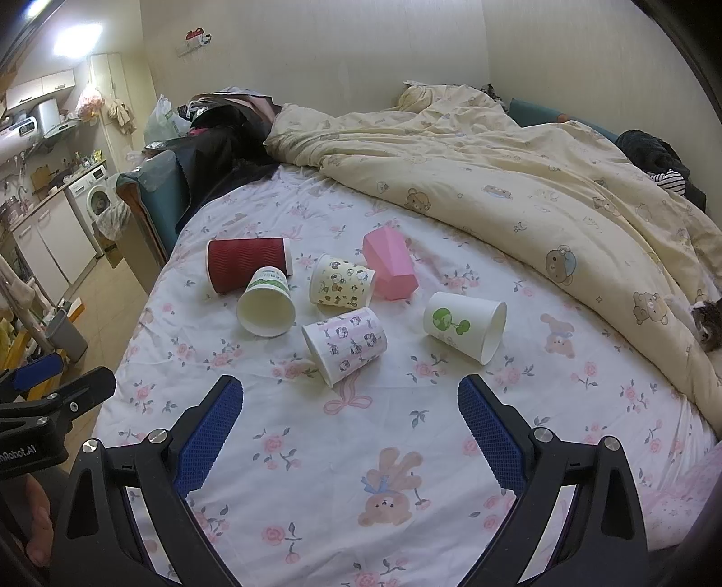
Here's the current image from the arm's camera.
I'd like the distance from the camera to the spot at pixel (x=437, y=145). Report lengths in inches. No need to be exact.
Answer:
Close to 26 inches.
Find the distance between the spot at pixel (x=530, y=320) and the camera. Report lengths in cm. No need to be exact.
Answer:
The camera is 30 centimetres from the spot at pixel (x=530, y=320).
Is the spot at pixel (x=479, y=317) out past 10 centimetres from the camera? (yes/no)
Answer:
yes
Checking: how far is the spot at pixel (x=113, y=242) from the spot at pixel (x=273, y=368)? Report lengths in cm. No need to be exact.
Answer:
Roughly 98 centimetres in a straight line.
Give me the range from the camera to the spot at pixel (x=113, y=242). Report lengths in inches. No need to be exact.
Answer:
Close to 30 inches.
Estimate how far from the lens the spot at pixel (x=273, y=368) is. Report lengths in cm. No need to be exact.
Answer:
The spot at pixel (x=273, y=368) sits about 31 centimetres away.
